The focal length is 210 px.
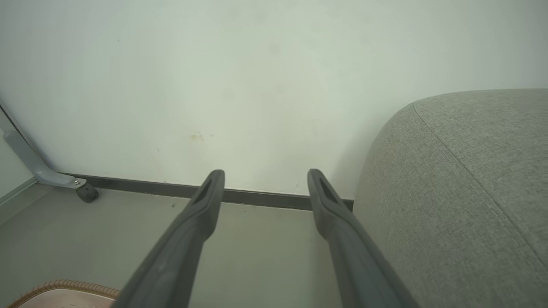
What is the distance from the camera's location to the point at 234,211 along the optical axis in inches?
22.28

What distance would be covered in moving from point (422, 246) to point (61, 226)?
835 mm

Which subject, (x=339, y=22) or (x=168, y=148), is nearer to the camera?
(x=339, y=22)

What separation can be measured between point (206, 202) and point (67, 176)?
0.836 m

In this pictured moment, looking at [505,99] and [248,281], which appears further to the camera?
[248,281]

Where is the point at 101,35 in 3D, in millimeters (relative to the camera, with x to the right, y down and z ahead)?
(-338, -259, 391)

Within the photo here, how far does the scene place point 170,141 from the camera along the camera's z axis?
511 mm

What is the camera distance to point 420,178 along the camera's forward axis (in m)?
0.190

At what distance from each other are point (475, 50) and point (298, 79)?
9.93 inches

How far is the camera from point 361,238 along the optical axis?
74 mm

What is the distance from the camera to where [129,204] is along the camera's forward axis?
61.8cm

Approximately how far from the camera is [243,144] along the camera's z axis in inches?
18.50

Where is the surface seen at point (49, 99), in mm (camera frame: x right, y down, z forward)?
(-591, -181, 519)

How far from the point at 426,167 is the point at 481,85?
0.238m

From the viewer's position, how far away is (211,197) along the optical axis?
0.313 ft

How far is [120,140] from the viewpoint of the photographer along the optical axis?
55.0 cm

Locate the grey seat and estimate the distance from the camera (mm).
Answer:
[462,193], 148 mm

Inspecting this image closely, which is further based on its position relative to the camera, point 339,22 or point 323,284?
point 323,284
